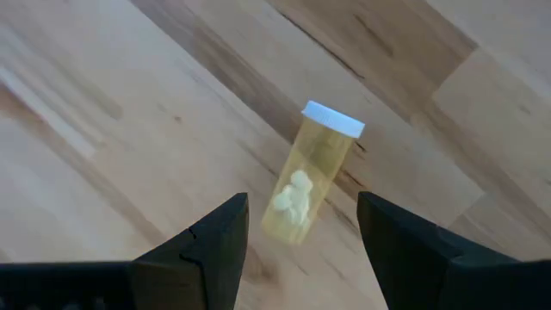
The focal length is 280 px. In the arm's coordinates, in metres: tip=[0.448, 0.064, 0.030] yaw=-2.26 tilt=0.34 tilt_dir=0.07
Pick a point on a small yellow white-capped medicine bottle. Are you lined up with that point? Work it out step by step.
Small yellow white-capped medicine bottle: at (307, 176)
Spot straight below the gripper: (316, 186)
Offset right in the picture ≈ -0.004 m
Offset up in the picture ≈ 0.005 m
Picture right, in the arm's axes = (cos(yaw), sin(yaw)) = (cos(-2.26), sin(-2.26)) = (-0.636, -0.772)
Picture up, in the arm's axes = (-sin(yaw), cos(yaw)) = (0.772, -0.636)
Move = offset right * picture right + offset up * picture up = -0.004 * (-0.636, -0.772) + 0.005 * (0.772, -0.636) = (0.006, 0.000) m
New position = tip + move = (0.448, 0.064) + (0.006, 0.000) = (0.454, 0.064) m
Length of the move = sqrt(0.006^2 + 0.000^2) = 0.006 m
Lined up (within 0.02 m)? 0.006 < 0.02, so yes
